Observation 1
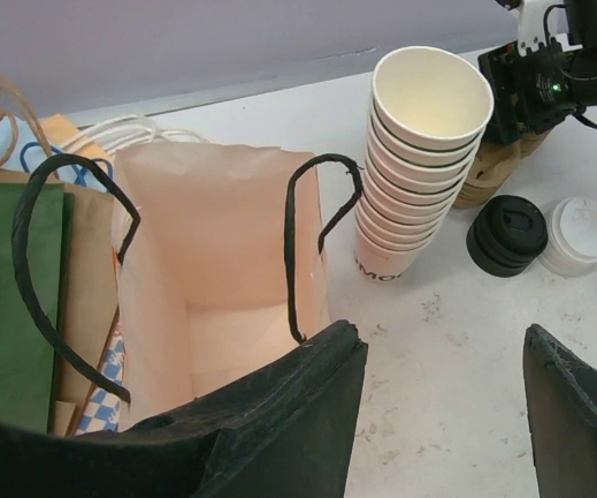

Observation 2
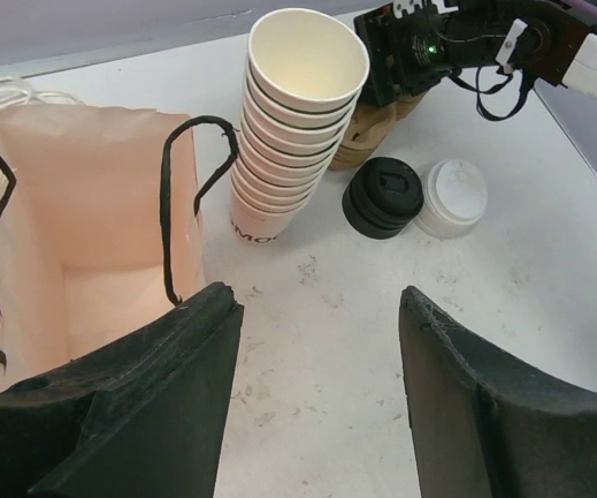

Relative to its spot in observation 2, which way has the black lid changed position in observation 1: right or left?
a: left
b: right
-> b
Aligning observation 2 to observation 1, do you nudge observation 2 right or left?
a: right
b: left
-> a
